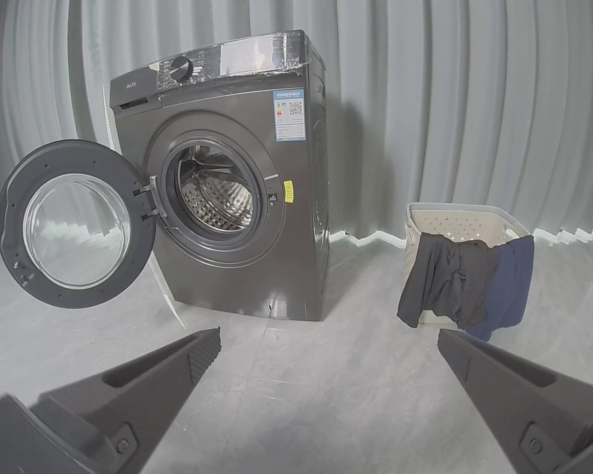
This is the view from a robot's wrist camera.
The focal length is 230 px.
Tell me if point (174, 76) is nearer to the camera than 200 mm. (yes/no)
no
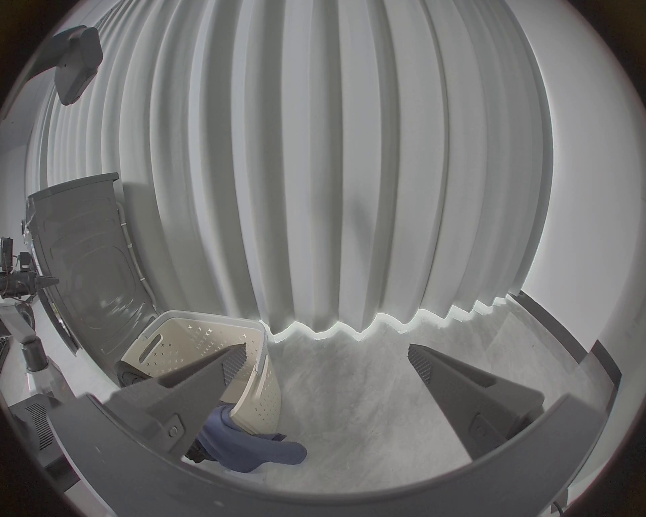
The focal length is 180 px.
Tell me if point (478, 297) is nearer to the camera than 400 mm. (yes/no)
no
